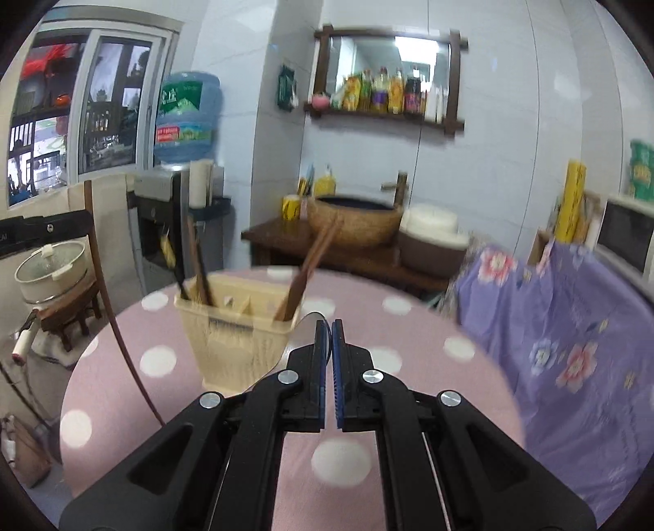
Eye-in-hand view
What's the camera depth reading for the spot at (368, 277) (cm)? Approximately 85 centimetres.
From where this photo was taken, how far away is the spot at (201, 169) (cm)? Approximately 77 centimetres.
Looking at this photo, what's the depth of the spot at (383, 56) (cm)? Approximately 92 centimetres.
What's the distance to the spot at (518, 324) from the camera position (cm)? Approximately 61 centimetres.
